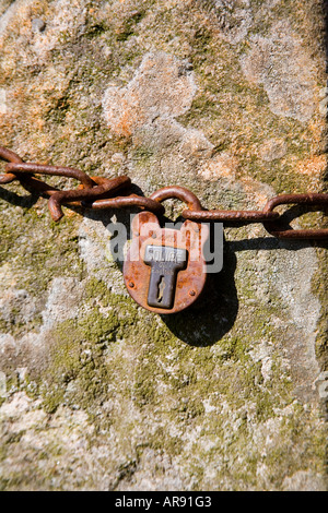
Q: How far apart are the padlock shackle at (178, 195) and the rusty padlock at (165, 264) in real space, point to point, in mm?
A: Roughly 53 millimeters.
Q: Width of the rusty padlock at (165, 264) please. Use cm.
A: Roughly 6.1 centimeters.
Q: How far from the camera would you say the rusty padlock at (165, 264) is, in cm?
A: Roughly 41.2 centimeters.
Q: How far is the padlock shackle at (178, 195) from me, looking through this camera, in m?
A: Roughly 0.415 meters.
